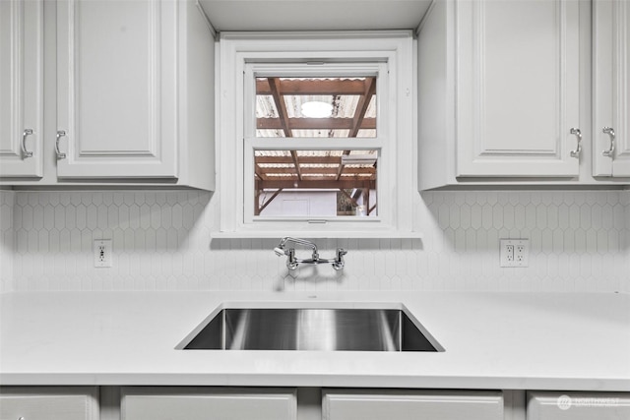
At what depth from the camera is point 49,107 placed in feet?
4.13

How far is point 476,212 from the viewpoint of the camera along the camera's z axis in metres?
1.58

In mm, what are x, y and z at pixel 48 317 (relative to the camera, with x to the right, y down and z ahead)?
(-849, 342, 1212)

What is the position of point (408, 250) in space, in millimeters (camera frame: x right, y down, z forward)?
(390, 169, 1595)

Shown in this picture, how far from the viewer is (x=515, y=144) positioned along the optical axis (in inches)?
48.4

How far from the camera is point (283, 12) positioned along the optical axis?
1415 millimetres

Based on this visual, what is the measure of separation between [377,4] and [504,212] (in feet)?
3.15

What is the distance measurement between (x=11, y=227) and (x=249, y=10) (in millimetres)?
1315

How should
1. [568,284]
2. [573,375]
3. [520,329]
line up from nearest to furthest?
[573,375] → [520,329] → [568,284]

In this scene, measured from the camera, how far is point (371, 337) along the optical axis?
1.43 m

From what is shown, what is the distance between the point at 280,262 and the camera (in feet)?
5.26

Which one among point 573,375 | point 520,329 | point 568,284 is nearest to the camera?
point 573,375

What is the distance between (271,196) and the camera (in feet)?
5.51

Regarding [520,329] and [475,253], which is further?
[475,253]

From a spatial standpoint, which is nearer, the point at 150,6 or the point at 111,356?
the point at 111,356

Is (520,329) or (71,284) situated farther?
(71,284)

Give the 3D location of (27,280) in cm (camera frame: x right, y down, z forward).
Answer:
(-121, 30, 160)

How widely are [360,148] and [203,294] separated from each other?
2.95 feet

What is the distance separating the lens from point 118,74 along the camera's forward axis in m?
1.24

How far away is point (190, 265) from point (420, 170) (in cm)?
104

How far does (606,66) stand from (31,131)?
1893 millimetres

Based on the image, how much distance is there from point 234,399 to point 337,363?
234mm

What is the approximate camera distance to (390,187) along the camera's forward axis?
1.63m
